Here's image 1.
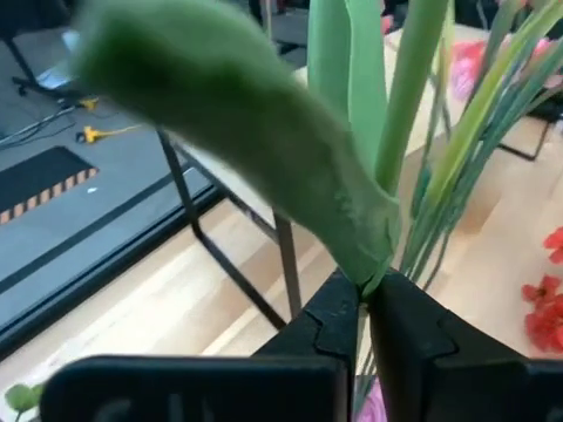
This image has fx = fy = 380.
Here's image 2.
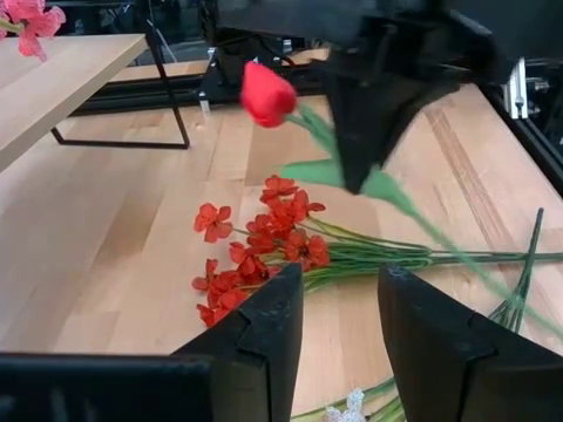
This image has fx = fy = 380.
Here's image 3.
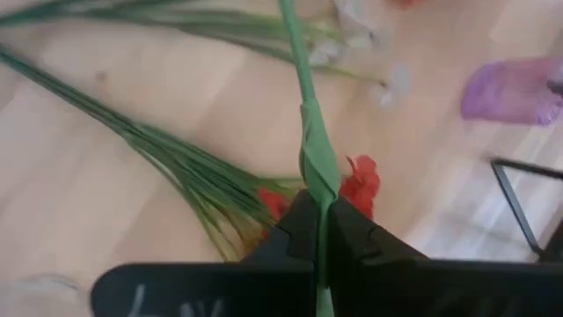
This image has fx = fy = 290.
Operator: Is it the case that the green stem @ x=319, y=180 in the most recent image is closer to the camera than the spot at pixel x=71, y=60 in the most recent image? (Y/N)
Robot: Y
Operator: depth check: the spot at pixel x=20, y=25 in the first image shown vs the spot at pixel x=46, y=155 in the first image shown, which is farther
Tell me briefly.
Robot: Looks like the spot at pixel x=20, y=25 in the first image shown.
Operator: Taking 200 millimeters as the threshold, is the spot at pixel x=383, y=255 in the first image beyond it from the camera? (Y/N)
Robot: N
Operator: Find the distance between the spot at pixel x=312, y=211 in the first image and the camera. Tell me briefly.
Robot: 77 millimeters from the camera.
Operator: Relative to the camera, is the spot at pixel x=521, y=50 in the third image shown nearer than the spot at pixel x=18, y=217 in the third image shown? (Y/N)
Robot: N
